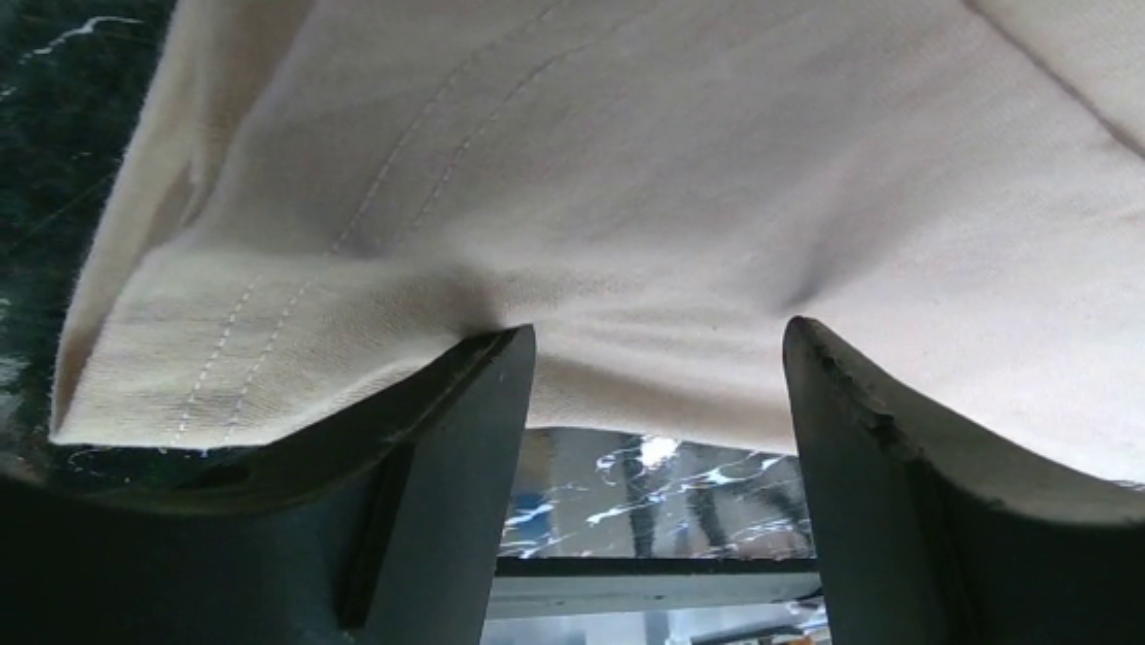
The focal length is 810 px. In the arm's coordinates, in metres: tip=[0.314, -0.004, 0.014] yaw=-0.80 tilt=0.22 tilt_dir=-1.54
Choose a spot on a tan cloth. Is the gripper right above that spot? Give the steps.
Tan cloth: pixel (651, 42)
Where the gripper would land: (651, 328)
Error right in the picture: about 0.000 m
Error up in the picture: about 0.072 m
Picture right, in the arm's axes = (cos(yaw), sin(yaw)) = (cos(-0.80), sin(-0.80)) = (0.697, -0.717)
Picture up, in the arm's axes = (-sin(yaw), cos(yaw)) = (0.717, 0.697)
Move = error right * picture right + error up * picture up = 0.000 * (0.697, -0.717) + 0.072 * (0.717, 0.697) = (0.052, 0.050) m
New position = tip + move = (0.314, -0.004) + (0.052, 0.050) = (0.366, 0.046) m
Length of the move = sqrt(0.052^2 + 0.050^2) = 0.072 m
Lined up (within 0.02 m)? 0.072 >= 0.02, so no
